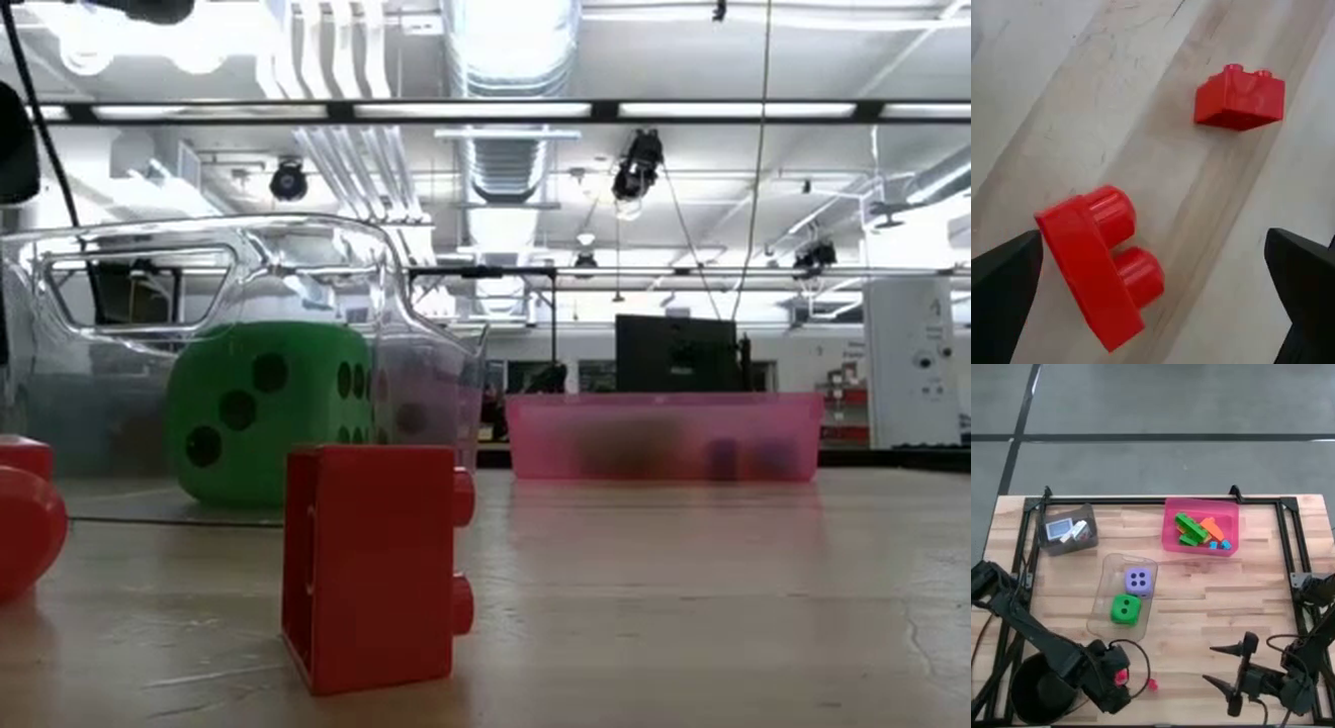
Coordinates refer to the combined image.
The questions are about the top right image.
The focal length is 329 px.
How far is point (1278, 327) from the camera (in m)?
0.178
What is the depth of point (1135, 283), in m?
0.131
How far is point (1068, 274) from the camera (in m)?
0.114
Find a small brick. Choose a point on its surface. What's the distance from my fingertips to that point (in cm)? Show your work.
Where the fingertips would meet: at (1157, 243), depth ≈ 11.0 cm
Small brick: at (1239, 98), depth ≈ 14.4 cm
Forward = object depth - fingertip depth = 14.4 - 11.0 = 3.4 cm
Right of the fingertips ≈ 3.9 cm
Down from the fingertips ≈ -5.7 cm
Distance = sqrt(forward^2 + right^2 + down^2) = sqrt(3.4^2 + 3.9^2 + (-5.7)^2) = 7.7 cm
